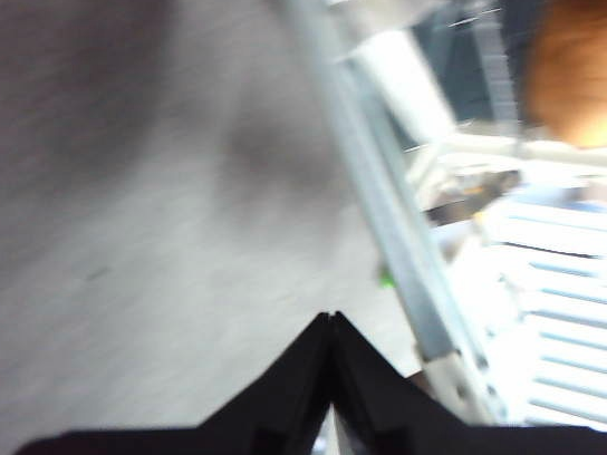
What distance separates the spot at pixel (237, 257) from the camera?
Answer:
around 9.7 inches
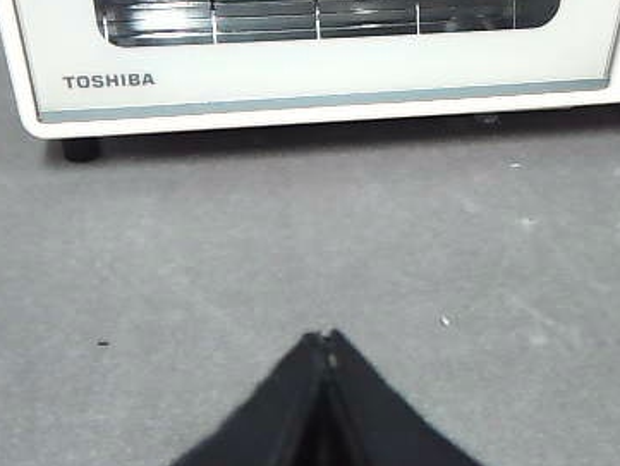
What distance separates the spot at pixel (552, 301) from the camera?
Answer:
around 12.6 inches
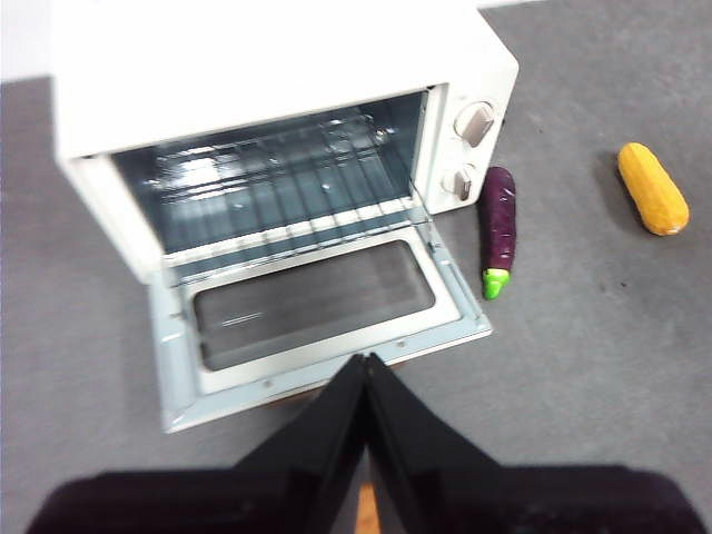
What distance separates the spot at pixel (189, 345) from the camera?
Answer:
around 17.8 inches
